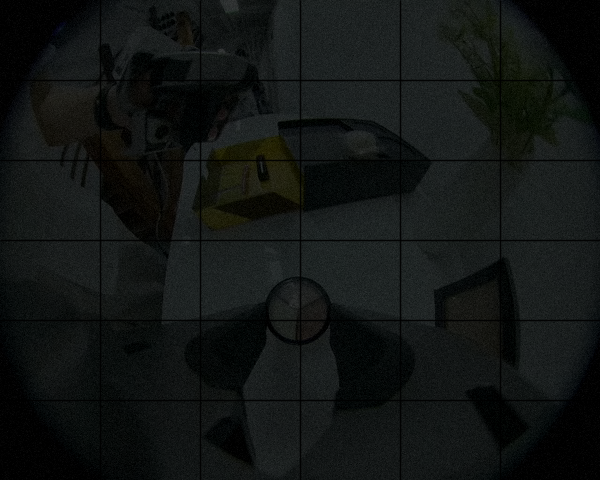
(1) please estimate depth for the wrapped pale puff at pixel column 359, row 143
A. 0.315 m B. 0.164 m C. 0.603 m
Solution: B
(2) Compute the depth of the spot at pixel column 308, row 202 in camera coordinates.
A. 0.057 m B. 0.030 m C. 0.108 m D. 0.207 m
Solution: D
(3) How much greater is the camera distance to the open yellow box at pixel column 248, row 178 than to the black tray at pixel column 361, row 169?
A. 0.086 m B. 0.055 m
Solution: A
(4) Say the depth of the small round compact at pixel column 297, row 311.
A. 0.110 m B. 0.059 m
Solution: A
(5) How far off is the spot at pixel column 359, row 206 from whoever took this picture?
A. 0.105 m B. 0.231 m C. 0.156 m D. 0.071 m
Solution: B
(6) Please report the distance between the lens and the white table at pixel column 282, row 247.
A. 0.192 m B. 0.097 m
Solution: A
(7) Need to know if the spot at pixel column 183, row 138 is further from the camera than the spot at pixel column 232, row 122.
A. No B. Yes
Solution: A
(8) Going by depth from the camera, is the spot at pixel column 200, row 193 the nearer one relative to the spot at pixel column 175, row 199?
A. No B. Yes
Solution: B
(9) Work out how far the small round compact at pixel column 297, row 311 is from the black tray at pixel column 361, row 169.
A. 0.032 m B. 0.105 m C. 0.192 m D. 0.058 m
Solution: C
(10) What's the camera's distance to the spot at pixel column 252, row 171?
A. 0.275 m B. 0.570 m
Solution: A
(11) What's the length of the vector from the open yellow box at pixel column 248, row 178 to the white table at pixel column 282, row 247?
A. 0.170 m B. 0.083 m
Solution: A
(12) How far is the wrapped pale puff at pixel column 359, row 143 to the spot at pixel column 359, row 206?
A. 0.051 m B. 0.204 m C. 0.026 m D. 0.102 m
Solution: D
